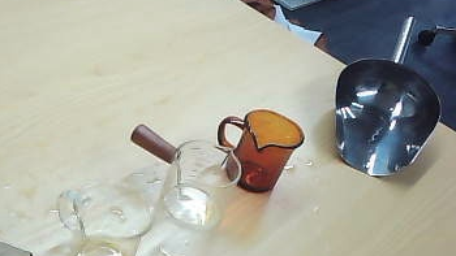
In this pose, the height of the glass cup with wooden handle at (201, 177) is four centimetres.
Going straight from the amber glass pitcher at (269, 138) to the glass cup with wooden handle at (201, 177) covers eight centimetres.
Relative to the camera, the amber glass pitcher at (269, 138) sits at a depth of fifty-five centimetres.
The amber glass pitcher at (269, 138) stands six centimetres high.
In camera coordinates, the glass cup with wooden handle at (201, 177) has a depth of fifty-seven centimetres.
